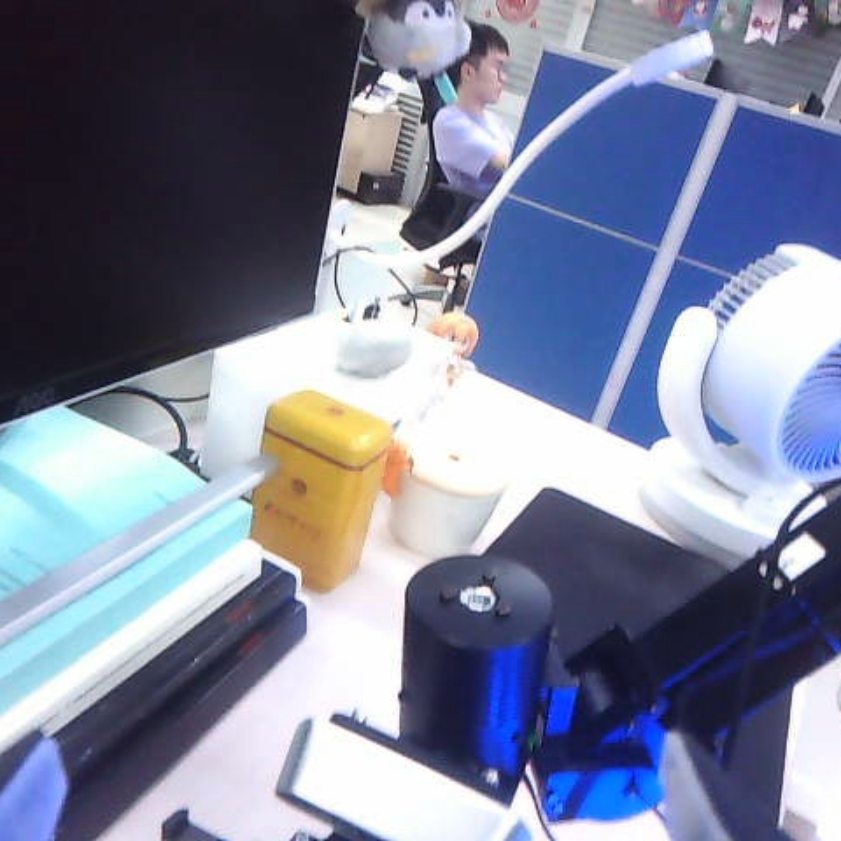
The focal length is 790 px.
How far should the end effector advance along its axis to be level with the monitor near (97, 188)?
I'd say 0.324 m.
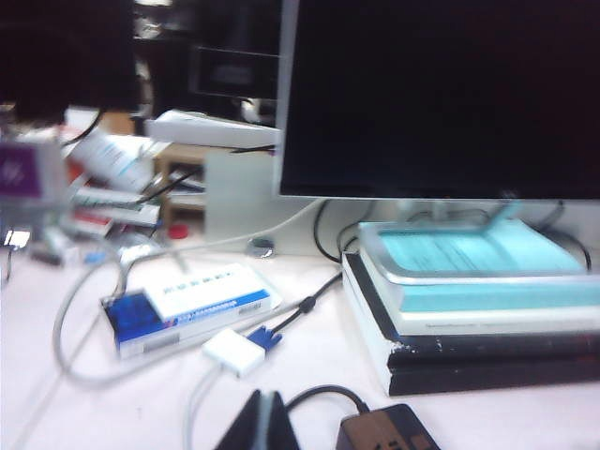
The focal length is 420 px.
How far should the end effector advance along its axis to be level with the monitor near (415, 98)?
I'd say 0.375 m.
